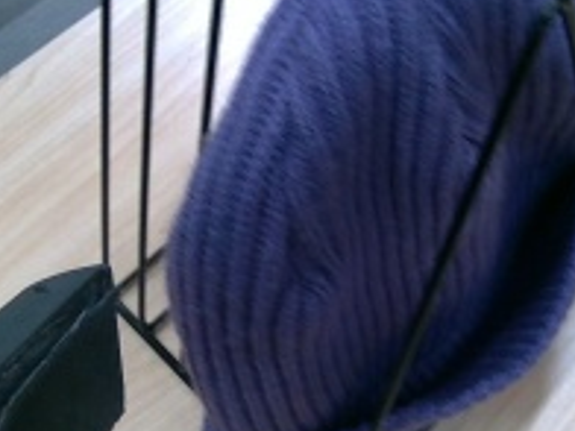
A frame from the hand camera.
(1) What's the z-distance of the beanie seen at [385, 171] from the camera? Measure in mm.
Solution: 149
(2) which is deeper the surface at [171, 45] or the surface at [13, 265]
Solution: surface at [171, 45]
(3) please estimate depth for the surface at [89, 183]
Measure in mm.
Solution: 368
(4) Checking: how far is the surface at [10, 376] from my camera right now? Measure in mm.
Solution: 70
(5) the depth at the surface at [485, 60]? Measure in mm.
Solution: 149
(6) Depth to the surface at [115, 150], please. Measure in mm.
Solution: 380
